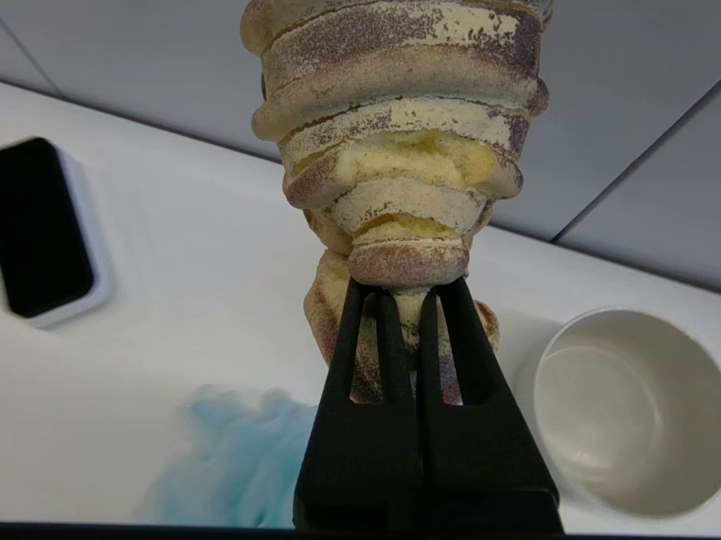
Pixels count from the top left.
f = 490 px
### How far apart are pixel [119, 438] and the black-and-white eraser block at [39, 231] in real space, point to point? Tell me briefly.
approx 15.3cm

### For this image, determine the depth of the black-and-white eraser block at [39, 231]. Tell me briefly.
Close to 33.3cm.

### Distance from pixel [573, 144] to pixel [260, 403]? Tell me briefly.
About 25.5cm apart.

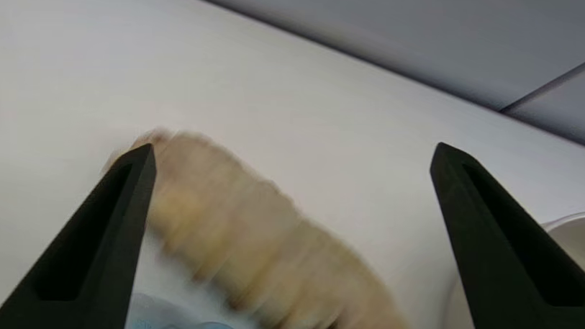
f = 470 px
### How far apart are pixel [495, 112] and pixel [40, 34] in real space, point to point? Tell me briefly.
approx 28.3cm

### For this image, determine the depth of pixel [495, 112]. Tell me briefly.
Close to 30.4cm.

### Distance from pixel [32, 186] to pixel [314, 199]? Tell me briefly.
About 15.9cm apart.

